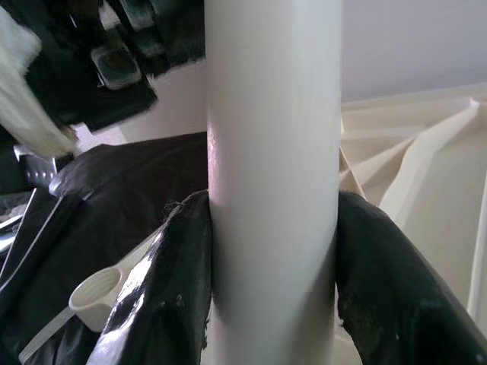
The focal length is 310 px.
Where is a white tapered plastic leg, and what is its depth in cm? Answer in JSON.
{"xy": [272, 49], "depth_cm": 6.4}
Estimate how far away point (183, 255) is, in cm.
6.5
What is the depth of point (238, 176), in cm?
7.1
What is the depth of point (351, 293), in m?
0.070
